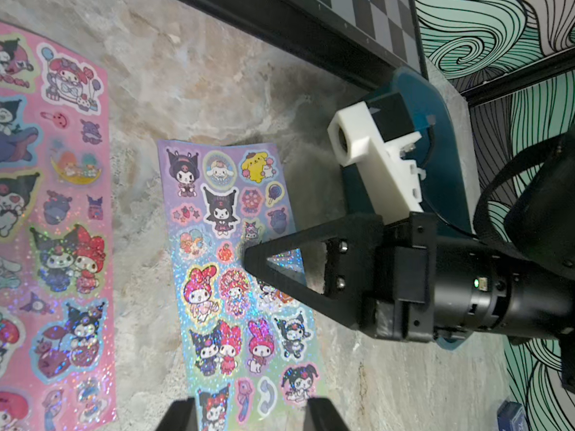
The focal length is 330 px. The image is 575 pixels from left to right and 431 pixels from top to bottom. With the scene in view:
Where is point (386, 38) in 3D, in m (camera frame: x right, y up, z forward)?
(0.105, 0.180, 0.376)

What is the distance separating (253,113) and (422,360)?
34.1 cm

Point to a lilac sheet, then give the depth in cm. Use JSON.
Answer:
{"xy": [234, 313], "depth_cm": 20.9}

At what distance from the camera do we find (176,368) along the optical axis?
174mm

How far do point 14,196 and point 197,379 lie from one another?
0.13m

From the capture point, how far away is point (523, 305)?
0.688ft

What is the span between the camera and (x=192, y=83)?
215 millimetres

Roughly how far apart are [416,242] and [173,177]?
0.14 m

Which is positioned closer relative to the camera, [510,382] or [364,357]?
[364,357]

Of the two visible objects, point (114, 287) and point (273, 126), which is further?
point (273, 126)

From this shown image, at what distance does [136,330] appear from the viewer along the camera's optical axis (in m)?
0.16

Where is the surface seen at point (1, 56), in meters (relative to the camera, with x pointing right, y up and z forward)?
(-0.130, 0.067, 0.135)

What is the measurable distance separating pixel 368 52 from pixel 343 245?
213mm

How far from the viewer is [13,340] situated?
0.402 ft

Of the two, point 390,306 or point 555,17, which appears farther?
point 555,17

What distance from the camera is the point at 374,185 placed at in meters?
0.25

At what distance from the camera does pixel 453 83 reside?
2.597ft

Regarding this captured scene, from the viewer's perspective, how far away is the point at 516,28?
25.76 inches
